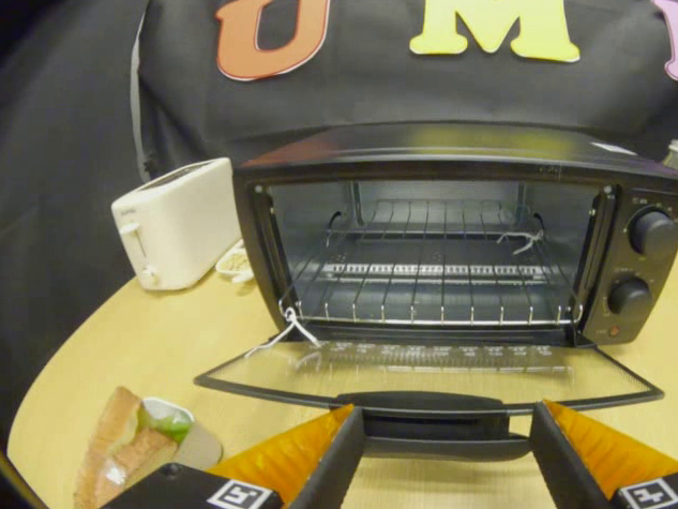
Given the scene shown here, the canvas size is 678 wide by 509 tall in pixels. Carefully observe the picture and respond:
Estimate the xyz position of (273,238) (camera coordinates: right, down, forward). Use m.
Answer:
(-0.049, -0.014, 0.253)

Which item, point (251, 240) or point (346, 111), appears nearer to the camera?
point (251, 240)

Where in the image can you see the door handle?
(430, 415)

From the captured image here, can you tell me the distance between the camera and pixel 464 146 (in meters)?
0.214

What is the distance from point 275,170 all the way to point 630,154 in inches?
10.70

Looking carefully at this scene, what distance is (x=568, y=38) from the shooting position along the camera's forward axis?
44.9 centimetres

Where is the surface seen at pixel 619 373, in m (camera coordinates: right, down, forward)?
(0.220, 0.113, 0.194)

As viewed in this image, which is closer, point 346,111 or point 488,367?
point 488,367

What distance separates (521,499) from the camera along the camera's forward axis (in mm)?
129

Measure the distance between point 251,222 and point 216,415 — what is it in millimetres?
180

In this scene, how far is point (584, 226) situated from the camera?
0.626ft

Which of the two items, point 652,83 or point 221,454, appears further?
point 652,83

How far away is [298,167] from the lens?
0.220m

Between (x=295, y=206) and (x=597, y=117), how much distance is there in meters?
0.624

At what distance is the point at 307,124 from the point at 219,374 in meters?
0.556

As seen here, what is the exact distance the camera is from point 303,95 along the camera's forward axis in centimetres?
63.8

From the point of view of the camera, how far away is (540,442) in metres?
0.099

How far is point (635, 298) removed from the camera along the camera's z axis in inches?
6.77
